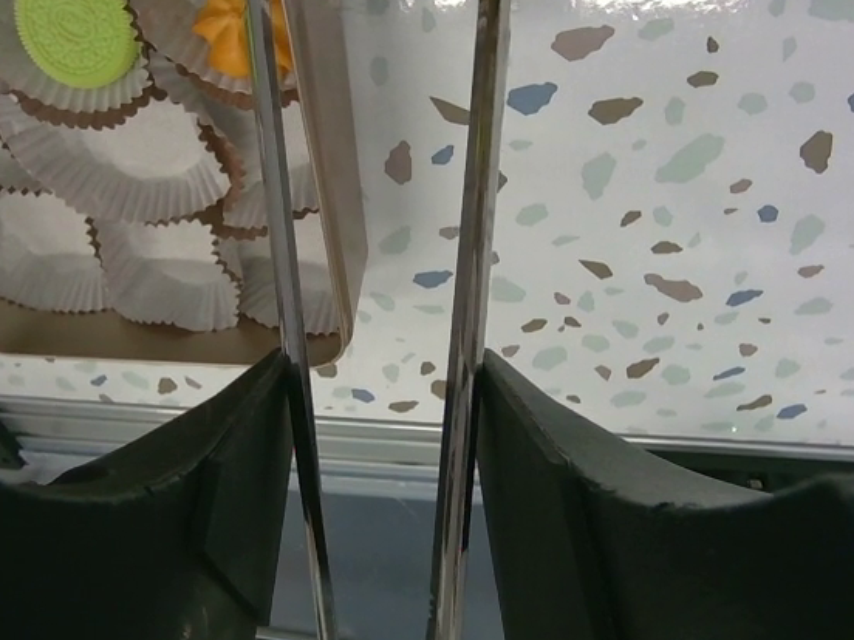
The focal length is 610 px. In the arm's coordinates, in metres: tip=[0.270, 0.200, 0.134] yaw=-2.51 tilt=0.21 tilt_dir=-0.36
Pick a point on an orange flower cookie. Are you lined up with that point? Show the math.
Orange flower cookie: pixel (220, 23)
Going straight down, the gripper lands at: (423, 129)
Offset right in the picture ≈ -0.067 m
Offset up in the picture ≈ 0.048 m
Picture right, in the arm's axes = (cos(yaw), sin(yaw)) = (cos(-2.51), sin(-2.51)) = (-0.807, -0.590)
Picture up, in the arm's axes = (-sin(yaw), cos(yaw)) = (0.590, -0.807)
Move = offset right × picture right + offset up × picture up = -0.067 × (-0.807, -0.590) + 0.048 × (0.590, -0.807) = (0.082, 0.001) m
New position = tip + move = (0.270, 0.200) + (0.082, 0.001) = (0.352, 0.201) m
Length of the move = √(0.082² + 0.001²) = 0.082 m
Lined up (within 0.02 m)? 0.082 ≥ 0.02, so no
